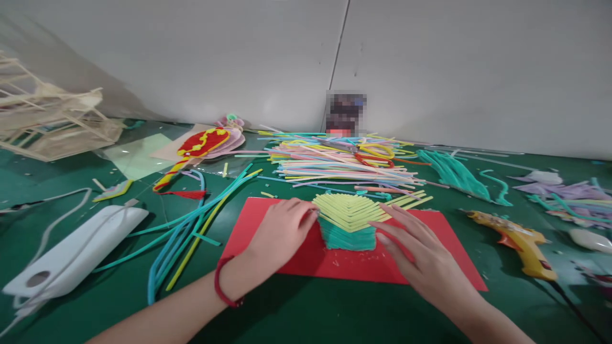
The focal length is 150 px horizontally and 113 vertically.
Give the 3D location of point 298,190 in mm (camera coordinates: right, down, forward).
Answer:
(-8, 54, 331)

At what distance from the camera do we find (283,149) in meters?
0.370

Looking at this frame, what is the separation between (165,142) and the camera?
43.9 cm

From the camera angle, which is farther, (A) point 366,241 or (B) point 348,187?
(B) point 348,187

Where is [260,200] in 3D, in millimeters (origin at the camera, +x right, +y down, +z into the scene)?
(-87, 79, 303)

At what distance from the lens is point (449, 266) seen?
0.161 meters

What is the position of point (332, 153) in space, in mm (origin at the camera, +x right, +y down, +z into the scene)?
(76, -62, 372)

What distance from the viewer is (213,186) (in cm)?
33.4

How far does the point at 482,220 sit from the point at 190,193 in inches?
23.23

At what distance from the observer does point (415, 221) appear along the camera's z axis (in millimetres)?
199

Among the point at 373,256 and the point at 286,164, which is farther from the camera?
the point at 286,164

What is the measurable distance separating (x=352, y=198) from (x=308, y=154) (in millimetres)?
165

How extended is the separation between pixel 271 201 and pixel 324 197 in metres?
0.109

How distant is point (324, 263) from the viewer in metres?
0.228

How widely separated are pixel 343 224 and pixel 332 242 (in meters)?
0.044

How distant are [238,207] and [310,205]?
0.500 feet

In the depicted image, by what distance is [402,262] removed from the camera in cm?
17.7

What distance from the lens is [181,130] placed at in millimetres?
482

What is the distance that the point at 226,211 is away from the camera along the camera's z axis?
28.7cm

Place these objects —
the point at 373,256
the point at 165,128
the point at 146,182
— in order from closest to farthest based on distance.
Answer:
the point at 373,256 → the point at 146,182 → the point at 165,128

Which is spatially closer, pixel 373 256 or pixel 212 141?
pixel 373 256

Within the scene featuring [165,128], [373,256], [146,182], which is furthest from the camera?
[165,128]

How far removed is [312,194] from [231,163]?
23.7cm
